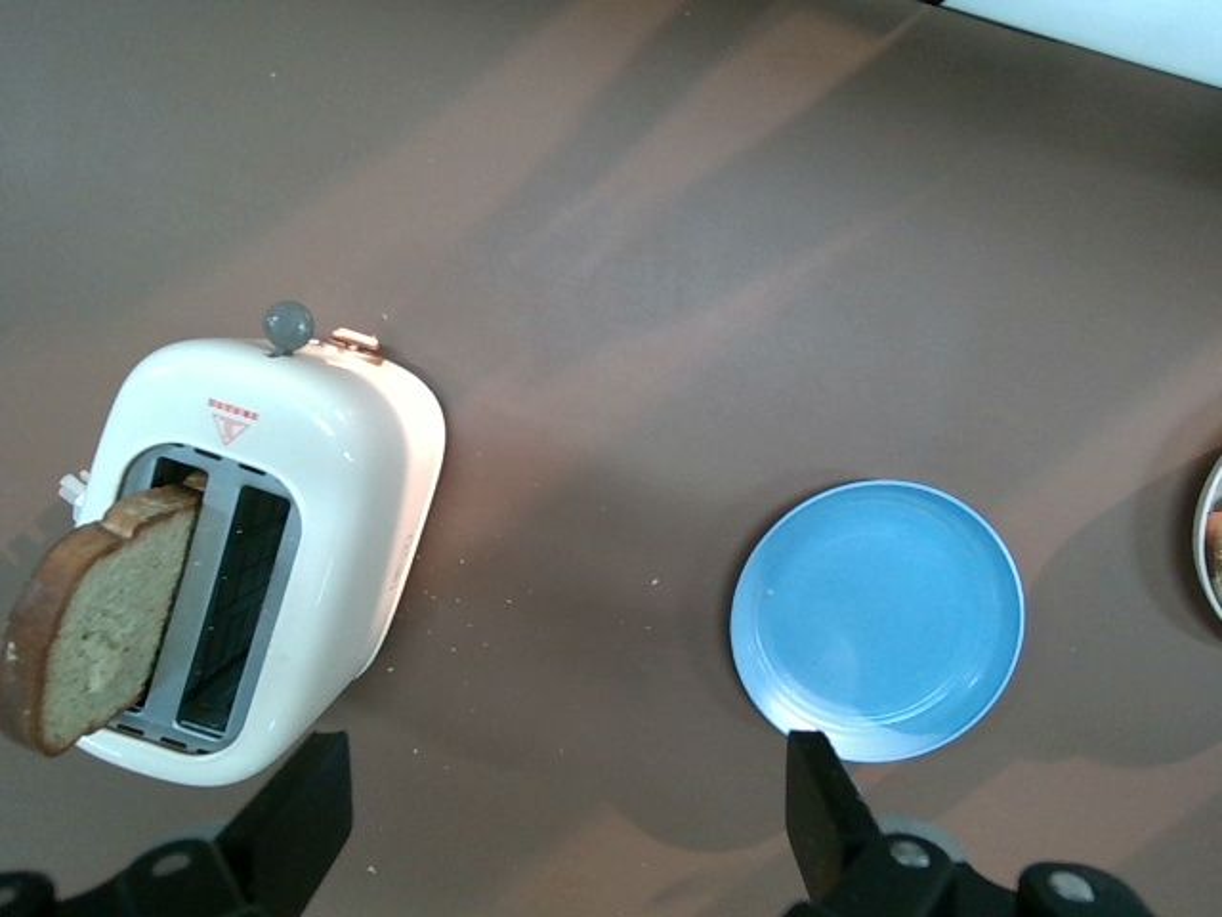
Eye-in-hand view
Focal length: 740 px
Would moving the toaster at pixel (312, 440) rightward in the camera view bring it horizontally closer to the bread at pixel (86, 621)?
no

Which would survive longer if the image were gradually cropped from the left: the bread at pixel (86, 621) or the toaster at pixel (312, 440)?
the toaster

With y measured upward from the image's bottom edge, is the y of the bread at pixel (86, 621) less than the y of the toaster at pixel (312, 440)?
yes

